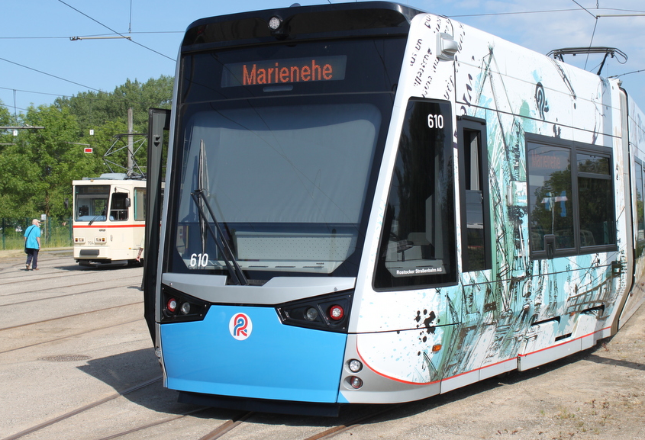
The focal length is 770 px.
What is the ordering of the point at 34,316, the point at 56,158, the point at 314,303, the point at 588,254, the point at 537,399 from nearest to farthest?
1. the point at 314,303
2. the point at 537,399
3. the point at 588,254
4. the point at 34,316
5. the point at 56,158

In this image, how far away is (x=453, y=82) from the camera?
6.00 metres

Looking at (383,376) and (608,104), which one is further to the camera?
(608,104)

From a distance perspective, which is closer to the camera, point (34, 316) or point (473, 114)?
point (473, 114)

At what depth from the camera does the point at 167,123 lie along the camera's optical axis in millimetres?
6350

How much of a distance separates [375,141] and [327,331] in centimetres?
140

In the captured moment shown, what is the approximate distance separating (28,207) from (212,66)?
42037mm

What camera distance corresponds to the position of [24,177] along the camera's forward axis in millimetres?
43842

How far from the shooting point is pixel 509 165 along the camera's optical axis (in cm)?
664

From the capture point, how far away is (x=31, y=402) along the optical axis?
21.8 ft

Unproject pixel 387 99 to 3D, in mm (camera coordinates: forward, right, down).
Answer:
(5571, 473, -878)

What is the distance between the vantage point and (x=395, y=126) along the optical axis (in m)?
5.52

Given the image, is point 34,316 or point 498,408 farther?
point 34,316

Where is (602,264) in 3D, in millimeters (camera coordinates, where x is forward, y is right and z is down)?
(8184, 3007, 475)

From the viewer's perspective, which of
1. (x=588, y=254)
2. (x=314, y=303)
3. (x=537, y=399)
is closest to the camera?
(x=314, y=303)

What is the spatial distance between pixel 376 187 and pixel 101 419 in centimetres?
281

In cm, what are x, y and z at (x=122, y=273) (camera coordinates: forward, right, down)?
(2312, -601, 161)

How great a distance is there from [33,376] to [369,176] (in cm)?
446

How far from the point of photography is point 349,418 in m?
5.87

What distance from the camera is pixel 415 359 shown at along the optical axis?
5.56 meters

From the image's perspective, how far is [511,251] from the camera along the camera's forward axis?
651cm

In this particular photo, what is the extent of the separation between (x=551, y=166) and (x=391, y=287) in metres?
2.79

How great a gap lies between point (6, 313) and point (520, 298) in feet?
31.8
